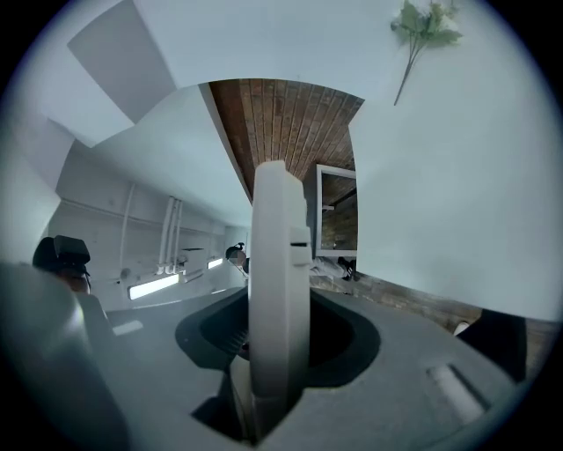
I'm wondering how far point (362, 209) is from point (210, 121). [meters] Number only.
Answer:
0.466
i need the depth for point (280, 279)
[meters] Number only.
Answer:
0.066
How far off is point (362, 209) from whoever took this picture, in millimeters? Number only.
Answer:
322
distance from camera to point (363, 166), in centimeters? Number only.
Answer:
30.7
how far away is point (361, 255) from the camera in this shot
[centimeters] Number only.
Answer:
31.8
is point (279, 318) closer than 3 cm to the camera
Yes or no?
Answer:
No
